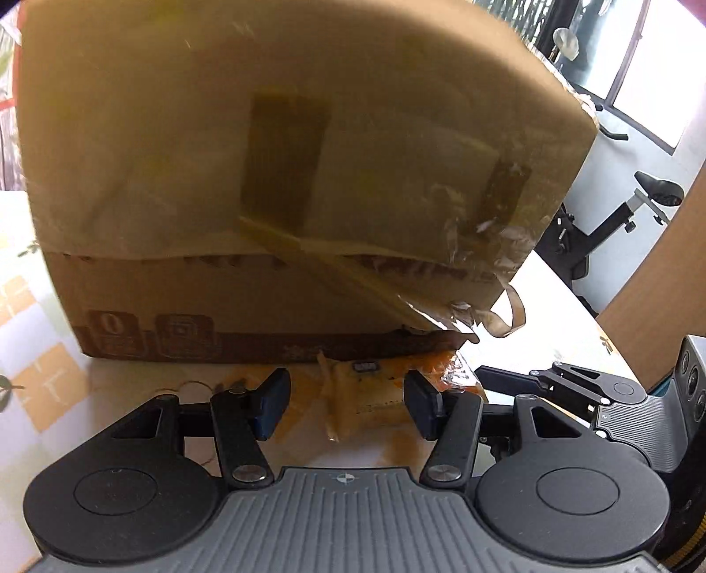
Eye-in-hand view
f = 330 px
### Camera distance of the spot at (x=254, y=75)?
8.6 cm.

### Camera distance of the spot at (x=477, y=60)?
9.2 cm.

### Camera distance of the spot at (x=373, y=131)?
11.0 cm.

### Camera distance of the spot at (x=249, y=173)?
11.1 cm.

### Camera distance of the spot at (x=387, y=28)?
8.0 cm.

### Camera distance of the spot at (x=331, y=284)?
16.3 cm.

### Is the spot at (x=107, y=106) less than 6 cm from the camera?
No.

